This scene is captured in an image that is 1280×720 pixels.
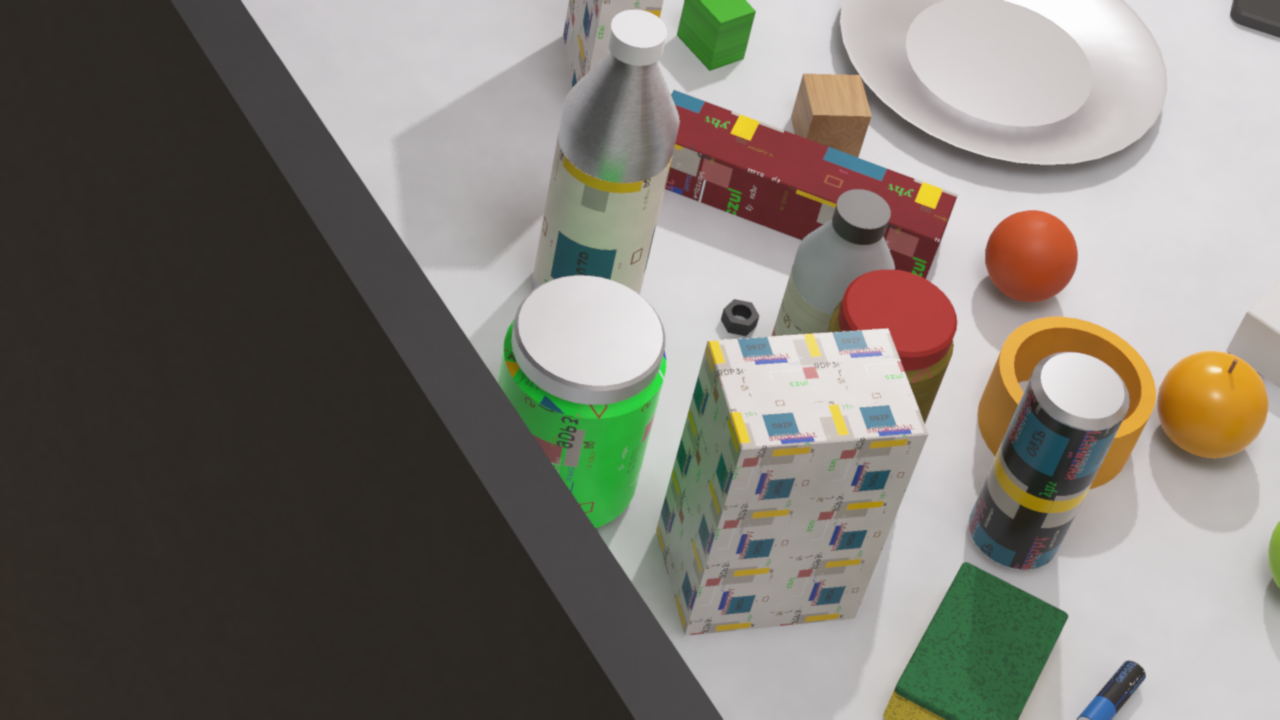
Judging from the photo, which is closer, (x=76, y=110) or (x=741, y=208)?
(x=76, y=110)

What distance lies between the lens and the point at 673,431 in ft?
4.298

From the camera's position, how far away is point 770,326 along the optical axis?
1.375 metres

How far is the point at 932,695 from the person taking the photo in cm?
117.9

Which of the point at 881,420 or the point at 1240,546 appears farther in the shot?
the point at 1240,546

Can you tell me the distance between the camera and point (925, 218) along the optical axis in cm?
139.8

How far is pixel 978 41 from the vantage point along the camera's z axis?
1.576 m

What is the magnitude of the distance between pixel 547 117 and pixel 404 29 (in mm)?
118

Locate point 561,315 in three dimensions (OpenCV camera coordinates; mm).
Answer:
(-41, -23, 1186)

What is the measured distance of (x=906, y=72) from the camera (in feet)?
5.045

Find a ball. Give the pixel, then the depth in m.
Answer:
(1031, 256), 1.381 m

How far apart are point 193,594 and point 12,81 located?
21.4 centimetres

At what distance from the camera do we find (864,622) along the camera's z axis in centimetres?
124.3

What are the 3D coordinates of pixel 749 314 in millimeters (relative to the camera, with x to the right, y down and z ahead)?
(66, -27, 1371)

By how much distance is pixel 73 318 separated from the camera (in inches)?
36.75

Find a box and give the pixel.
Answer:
(787, 479)

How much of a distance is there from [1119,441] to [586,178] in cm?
33.8

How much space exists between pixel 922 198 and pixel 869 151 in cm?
9.3
